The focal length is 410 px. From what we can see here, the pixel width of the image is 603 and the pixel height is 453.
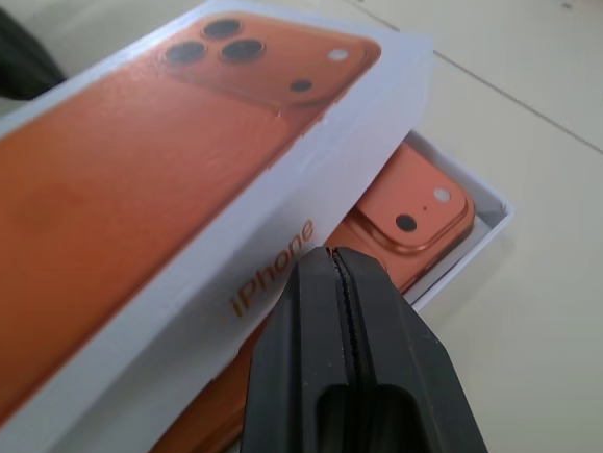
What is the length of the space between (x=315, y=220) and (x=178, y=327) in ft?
0.136

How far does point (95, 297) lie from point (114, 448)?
0.093ft

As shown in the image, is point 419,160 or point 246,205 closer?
point 246,205

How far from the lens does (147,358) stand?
0.072 m

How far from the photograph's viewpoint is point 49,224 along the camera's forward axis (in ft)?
0.296

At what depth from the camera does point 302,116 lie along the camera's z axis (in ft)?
0.345

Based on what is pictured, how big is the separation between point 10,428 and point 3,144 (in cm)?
7.8

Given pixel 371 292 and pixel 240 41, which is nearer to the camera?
pixel 371 292

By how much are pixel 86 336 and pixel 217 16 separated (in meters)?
0.123

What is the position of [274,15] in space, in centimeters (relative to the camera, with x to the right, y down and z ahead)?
(-0.9, -7.4, 14.4)

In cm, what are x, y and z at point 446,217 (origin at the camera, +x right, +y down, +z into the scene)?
(4.7, -0.3, 13.4)

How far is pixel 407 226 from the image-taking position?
0.428 feet

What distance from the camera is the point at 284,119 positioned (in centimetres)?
10.5

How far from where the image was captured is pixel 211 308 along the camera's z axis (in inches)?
3.19

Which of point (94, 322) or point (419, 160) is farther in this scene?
point (419, 160)

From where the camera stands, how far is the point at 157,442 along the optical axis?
0.087 metres

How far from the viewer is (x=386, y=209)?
0.132m
